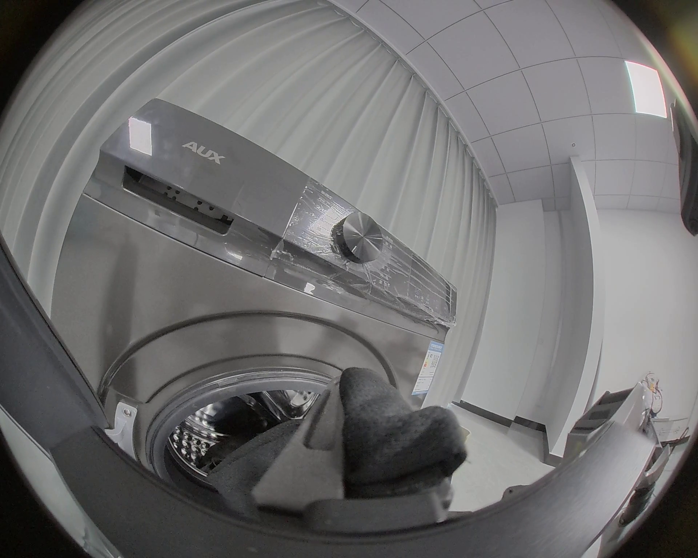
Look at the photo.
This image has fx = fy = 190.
Query: How far back from the lens is point (x=484, y=372) (millimeters)?
Result: 1804 mm
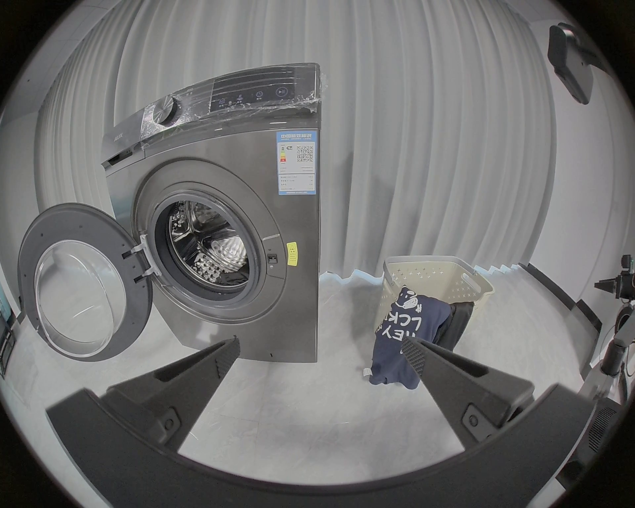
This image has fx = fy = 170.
Query: How far back from the lens is the open washing machine at (x=225, y=199) (millimeters)?
Result: 309 mm
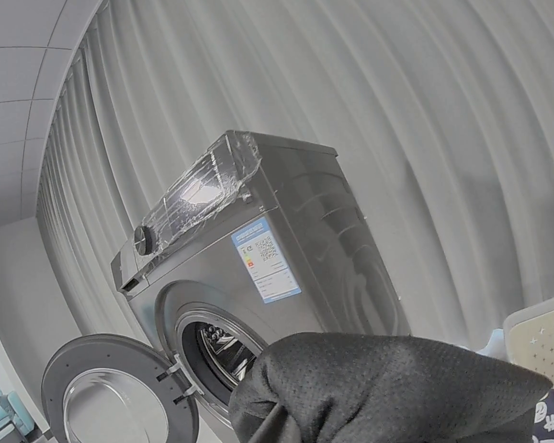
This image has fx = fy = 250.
Query: How far back from the lens is point (x=222, y=233) (millimeters)?
Result: 363 mm
